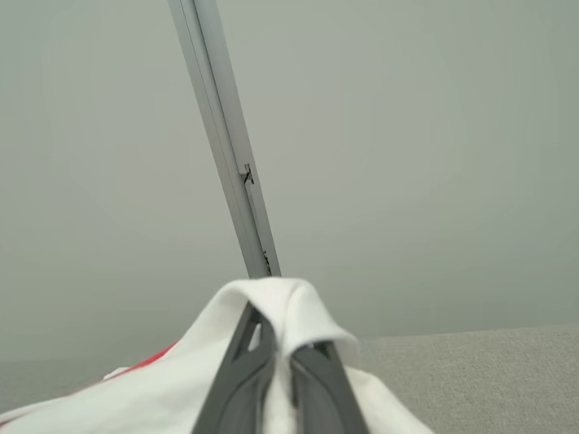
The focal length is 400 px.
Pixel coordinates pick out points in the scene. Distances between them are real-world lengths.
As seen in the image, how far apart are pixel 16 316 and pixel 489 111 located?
104.8cm

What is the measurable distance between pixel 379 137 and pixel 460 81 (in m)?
0.130

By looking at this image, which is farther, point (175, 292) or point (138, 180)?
point (175, 292)

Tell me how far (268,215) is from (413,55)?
0.328 m

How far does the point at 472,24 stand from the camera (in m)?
0.564

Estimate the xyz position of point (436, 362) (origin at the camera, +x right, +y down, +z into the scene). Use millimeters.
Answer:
(137, 136, 363)

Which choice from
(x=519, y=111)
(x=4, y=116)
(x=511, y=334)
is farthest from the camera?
(x=4, y=116)

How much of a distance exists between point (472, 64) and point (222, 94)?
1.194 feet

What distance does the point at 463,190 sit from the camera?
0.643 meters

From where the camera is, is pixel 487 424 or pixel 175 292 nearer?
pixel 487 424

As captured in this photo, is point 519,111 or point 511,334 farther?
point 519,111

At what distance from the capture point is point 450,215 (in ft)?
2.166

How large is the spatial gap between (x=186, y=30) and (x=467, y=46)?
403 millimetres

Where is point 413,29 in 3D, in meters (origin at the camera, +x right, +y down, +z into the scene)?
(0.167, -0.252, 0.578)

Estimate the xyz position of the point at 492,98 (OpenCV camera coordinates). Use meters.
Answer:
(0.284, -0.165, 0.591)

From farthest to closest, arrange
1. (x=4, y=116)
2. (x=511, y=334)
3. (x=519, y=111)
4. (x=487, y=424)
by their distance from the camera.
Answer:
(x=4, y=116)
(x=519, y=111)
(x=511, y=334)
(x=487, y=424)

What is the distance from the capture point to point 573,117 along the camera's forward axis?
58.3cm

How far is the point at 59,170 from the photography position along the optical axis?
0.739m

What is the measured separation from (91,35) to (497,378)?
71.7cm

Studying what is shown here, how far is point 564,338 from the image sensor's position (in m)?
0.369

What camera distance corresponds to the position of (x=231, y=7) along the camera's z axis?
60.4 cm

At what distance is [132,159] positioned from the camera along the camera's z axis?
710 millimetres

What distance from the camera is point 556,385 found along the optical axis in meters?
0.311
